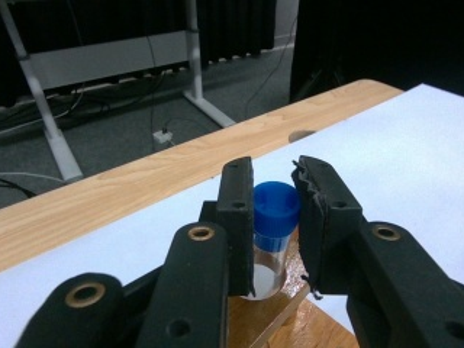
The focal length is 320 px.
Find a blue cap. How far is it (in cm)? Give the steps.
Location: (276, 195)
Edges: (276, 181), (276, 250)
Apparent size = 250 - 181 = 69 px
Real size ~ 2.0 cm
Depth = focal length * real size / apparent size = 320 * 2.0 / 69 = 9.3 cm
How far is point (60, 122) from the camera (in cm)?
159.0
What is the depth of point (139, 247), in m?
0.232
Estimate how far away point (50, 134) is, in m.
1.384
